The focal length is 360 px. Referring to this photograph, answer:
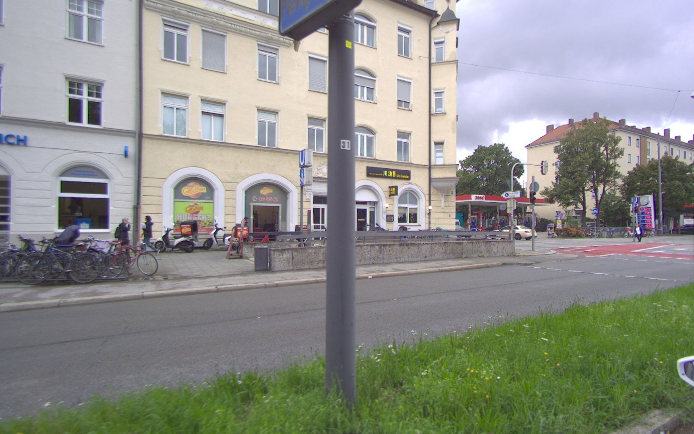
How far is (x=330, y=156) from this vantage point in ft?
7.24

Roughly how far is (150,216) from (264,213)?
9343 millimetres

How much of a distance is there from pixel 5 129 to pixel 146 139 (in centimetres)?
485

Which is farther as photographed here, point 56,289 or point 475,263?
point 475,263

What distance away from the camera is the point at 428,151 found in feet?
82.5

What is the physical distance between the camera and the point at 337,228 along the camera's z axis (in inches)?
87.0

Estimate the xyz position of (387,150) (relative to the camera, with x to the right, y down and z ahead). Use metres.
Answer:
(2.48, -4.35, 23.49)

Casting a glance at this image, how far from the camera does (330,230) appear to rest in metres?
2.19

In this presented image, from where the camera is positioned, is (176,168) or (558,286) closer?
(558,286)

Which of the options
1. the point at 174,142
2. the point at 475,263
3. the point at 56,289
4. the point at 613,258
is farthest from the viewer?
the point at 174,142

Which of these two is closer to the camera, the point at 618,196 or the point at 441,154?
the point at 441,154

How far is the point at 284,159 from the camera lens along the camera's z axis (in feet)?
65.4

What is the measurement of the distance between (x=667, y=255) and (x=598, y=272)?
8.99 metres

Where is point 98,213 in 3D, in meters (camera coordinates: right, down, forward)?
(-13.47, -0.30, 19.08)

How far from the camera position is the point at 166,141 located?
55.8 ft

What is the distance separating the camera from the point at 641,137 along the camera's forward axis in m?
62.3

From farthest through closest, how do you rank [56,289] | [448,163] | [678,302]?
[448,163], [56,289], [678,302]

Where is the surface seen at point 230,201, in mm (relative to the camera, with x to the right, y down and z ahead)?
(-6178, -913, 18466)

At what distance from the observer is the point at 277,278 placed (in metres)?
9.61

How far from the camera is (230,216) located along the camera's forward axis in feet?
60.6

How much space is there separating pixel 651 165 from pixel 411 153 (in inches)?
1750

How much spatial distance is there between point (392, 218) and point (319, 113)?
21643mm

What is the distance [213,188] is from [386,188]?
10752mm
